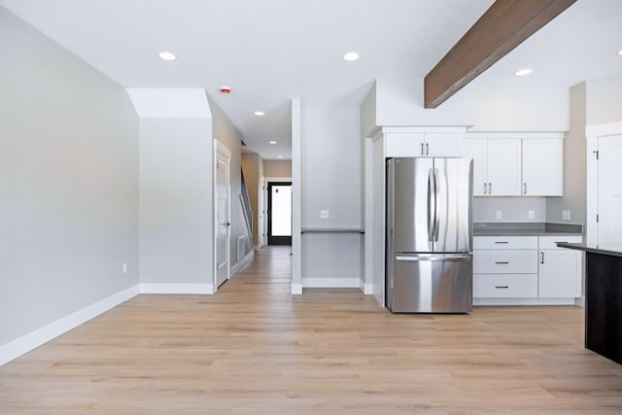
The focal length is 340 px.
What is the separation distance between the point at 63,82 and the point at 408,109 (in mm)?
3488

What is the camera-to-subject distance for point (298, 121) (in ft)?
15.0

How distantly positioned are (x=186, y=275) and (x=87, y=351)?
6.06ft

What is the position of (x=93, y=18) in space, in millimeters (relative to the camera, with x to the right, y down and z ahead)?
(-1692, -1469, 2635)

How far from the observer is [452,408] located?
1984mm

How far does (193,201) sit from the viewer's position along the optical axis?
460cm

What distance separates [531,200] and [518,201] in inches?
6.6

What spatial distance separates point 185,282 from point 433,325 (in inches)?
125

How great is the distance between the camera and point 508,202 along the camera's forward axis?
4.47 m

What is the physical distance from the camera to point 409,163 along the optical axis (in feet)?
12.1

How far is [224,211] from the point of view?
17.5ft

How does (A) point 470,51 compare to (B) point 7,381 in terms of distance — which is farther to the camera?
(A) point 470,51

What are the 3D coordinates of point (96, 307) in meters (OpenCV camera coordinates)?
(-2.31, 1.08, 3.64)

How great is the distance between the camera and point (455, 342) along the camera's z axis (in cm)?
296

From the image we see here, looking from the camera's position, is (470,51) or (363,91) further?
(363,91)

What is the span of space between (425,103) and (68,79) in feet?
12.0

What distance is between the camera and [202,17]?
8.54ft

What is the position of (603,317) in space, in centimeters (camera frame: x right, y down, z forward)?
(234, 88, 271)

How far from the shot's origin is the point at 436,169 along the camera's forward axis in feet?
12.0

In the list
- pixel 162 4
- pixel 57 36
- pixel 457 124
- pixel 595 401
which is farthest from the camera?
pixel 457 124

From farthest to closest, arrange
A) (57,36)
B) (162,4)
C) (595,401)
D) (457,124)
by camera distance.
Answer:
(457,124) > (57,36) > (162,4) > (595,401)

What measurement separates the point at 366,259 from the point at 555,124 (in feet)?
9.50

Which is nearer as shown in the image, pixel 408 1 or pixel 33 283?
pixel 408 1
